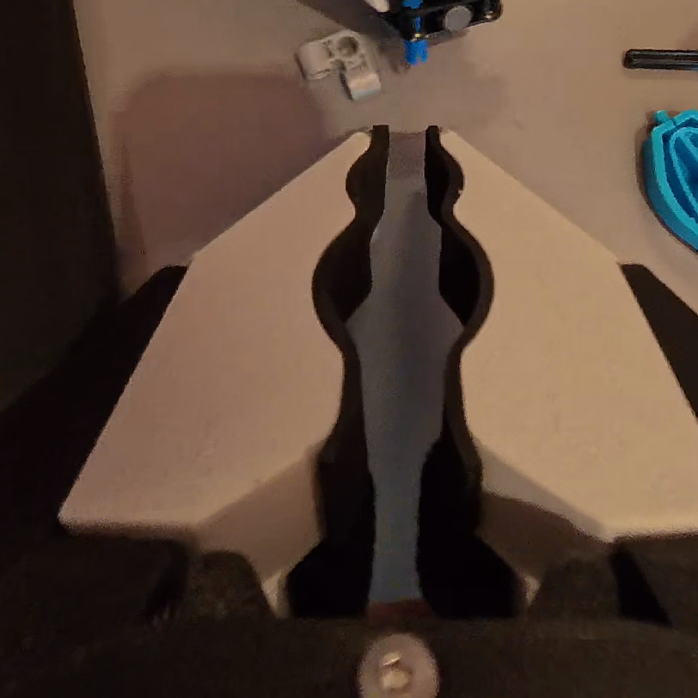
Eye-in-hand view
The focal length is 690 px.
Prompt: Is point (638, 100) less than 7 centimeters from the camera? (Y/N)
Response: N

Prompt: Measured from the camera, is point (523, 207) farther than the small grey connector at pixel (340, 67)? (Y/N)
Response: N

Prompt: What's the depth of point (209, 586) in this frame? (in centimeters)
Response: Point (209, 586) sits about 6.5 centimeters away.

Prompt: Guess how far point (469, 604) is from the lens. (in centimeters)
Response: That's 16.4 centimeters.

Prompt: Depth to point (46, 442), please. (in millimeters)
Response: 77 millimeters.

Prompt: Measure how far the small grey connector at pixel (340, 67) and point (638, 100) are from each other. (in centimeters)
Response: It comes to 7.4 centimeters.

